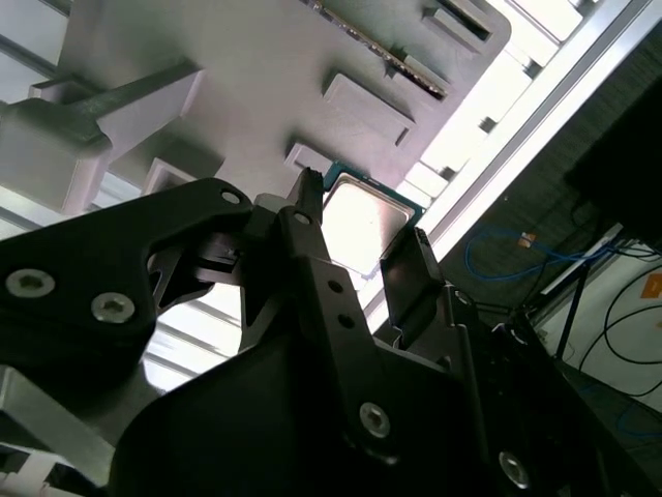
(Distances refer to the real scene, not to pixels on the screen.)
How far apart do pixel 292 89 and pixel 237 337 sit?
216mm

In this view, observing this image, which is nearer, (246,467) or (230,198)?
(246,467)

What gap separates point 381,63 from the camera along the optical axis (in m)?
0.24

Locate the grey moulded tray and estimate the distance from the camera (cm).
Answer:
(260,72), 24.3 cm

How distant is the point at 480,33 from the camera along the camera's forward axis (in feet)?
0.70

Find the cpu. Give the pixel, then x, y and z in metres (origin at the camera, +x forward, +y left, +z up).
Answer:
(362, 212), at (0.145, -0.012, 0.012)

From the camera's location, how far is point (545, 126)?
26.5cm

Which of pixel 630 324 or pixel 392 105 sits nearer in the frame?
pixel 392 105

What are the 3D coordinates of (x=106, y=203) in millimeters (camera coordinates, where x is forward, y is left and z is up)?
(296, 163, 31)

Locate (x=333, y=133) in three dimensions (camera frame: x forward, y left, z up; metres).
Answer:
(0.260, -0.002, 0.072)

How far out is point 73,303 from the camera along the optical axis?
6.3 centimetres

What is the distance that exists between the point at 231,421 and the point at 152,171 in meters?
0.21

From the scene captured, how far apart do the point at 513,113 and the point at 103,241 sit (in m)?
0.26

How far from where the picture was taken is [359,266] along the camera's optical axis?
15.6 centimetres

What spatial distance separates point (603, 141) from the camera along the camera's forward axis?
43.58 inches

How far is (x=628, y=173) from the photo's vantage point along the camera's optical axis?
3.384 feet

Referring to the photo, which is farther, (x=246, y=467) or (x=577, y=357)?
(x=577, y=357)

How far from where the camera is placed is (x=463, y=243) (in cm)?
129.8

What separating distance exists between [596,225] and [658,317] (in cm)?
35.3
